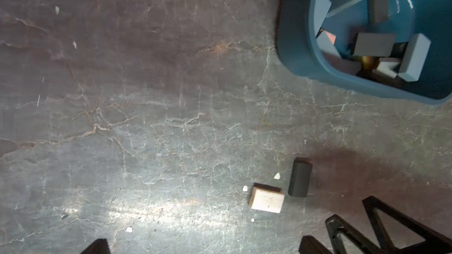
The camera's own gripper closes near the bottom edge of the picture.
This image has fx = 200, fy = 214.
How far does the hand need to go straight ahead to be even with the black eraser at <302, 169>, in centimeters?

15.1 centimeters or so.

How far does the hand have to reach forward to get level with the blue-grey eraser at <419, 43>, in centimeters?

18.5 centimeters from the fingertips.

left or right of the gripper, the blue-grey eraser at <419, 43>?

Right, no doubt.

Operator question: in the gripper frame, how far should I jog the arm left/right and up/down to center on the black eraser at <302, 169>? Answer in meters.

You'd move 0.130 meters to the right and 0.066 meters down.

